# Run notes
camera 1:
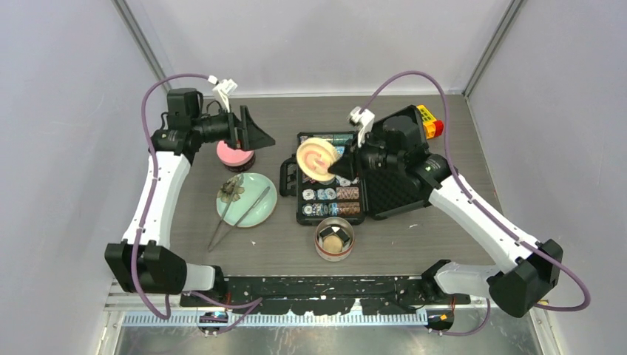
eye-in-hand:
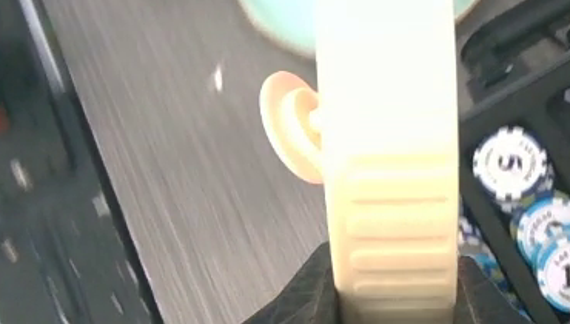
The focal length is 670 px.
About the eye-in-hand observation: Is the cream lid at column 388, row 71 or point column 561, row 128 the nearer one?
The cream lid at column 388, row 71

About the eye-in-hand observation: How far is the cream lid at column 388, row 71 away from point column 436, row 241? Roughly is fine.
Approx. 3 centimetres

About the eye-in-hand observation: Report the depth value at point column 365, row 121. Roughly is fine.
Approx. 10 centimetres

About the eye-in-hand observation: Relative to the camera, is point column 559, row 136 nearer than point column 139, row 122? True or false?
True

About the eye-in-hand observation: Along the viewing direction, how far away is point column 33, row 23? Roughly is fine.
Approx. 56 centimetres

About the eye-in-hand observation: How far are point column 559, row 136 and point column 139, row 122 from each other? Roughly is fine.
Approx. 30 centimetres

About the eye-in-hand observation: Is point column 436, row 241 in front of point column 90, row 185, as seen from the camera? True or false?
True

